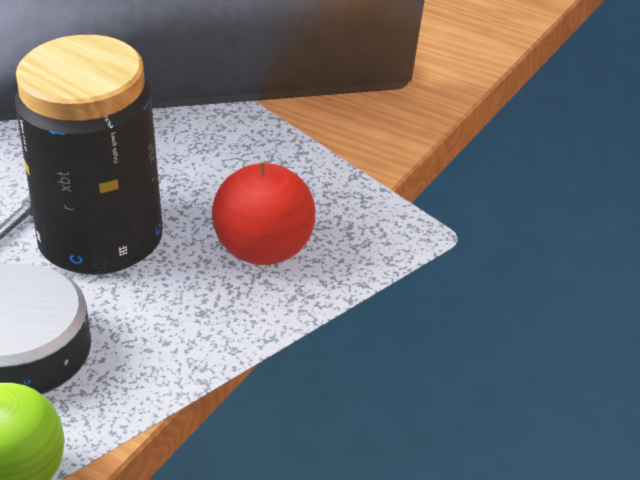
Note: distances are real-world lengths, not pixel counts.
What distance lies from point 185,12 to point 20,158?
0.152 m

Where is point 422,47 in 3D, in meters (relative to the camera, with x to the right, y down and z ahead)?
(0.076, -0.143, 1.120)

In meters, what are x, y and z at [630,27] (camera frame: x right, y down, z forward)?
(0.501, -0.343, 2.430)

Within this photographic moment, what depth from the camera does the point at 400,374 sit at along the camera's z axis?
71.14 inches

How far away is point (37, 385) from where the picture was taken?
82.4cm

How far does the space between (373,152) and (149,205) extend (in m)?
0.183

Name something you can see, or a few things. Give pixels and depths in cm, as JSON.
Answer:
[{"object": "laptop", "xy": [229, 45], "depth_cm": 100.8}]

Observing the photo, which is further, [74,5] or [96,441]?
[74,5]

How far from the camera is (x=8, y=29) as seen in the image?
3.162 feet

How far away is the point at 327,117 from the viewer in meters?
1.048

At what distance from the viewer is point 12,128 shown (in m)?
1.038

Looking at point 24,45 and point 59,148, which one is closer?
point 59,148

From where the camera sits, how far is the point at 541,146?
2173 mm

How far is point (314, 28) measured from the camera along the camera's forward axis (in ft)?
3.293

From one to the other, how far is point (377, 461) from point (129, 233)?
857 mm

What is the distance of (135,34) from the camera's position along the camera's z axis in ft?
3.231

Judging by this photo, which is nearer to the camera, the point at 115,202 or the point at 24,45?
the point at 115,202

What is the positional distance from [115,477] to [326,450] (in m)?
0.934
